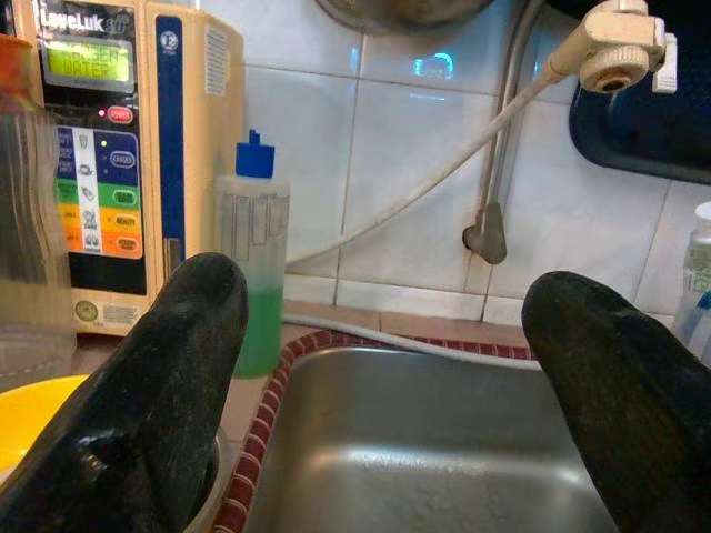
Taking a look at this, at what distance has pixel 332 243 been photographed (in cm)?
53.3

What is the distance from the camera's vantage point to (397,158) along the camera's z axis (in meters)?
0.517

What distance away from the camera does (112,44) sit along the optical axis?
1.044 feet

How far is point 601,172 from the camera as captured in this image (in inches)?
20.48

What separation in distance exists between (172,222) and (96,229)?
0.206ft

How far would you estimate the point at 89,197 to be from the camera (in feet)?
1.144

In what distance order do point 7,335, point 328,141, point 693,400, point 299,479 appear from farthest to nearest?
point 328,141
point 299,479
point 7,335
point 693,400

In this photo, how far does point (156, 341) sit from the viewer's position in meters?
0.068

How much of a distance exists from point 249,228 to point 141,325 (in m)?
0.284

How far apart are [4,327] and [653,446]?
1.276 ft

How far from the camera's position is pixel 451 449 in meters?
0.520

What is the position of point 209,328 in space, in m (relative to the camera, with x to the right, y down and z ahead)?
(-0.026, 0.011, 0.078)

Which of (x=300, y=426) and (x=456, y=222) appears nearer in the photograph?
(x=300, y=426)

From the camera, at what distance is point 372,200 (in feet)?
1.737

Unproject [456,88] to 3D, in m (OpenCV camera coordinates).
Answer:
(0.110, -0.198, 0.500)

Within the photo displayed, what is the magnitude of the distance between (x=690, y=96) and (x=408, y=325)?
38.0cm

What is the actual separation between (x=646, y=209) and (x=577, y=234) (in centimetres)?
8.5

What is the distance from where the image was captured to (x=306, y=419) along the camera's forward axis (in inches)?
18.20

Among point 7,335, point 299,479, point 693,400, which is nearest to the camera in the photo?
point 693,400

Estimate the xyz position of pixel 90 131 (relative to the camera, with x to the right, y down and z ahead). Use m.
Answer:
(-0.200, -0.100, 0.334)

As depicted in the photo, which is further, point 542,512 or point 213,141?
point 542,512

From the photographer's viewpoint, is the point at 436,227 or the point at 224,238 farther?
the point at 436,227

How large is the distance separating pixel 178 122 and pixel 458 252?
0.345 m
